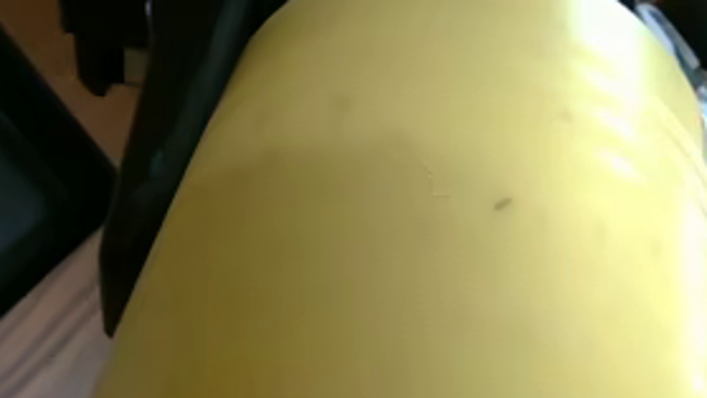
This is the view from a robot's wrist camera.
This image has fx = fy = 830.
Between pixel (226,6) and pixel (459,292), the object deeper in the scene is pixel (226,6).
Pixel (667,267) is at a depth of 77 millimeters.
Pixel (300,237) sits 76 millimeters from the camera.
